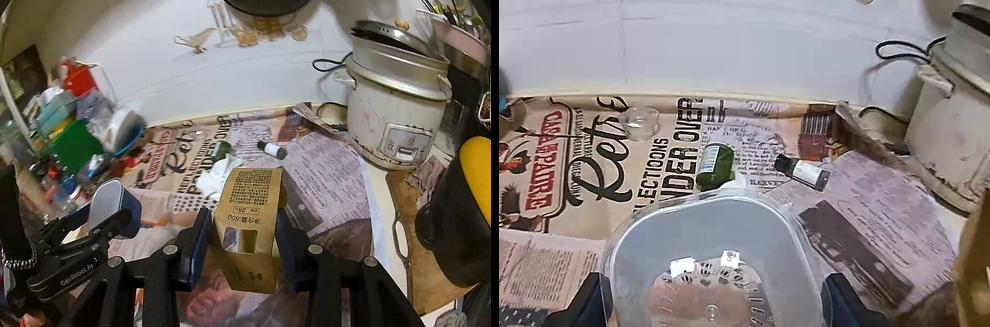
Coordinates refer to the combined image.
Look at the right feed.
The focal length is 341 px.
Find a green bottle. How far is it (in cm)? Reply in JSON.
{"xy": [717, 167], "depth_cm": 39.9}
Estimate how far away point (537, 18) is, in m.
0.447
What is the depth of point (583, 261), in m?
0.334
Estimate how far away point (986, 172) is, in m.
0.355
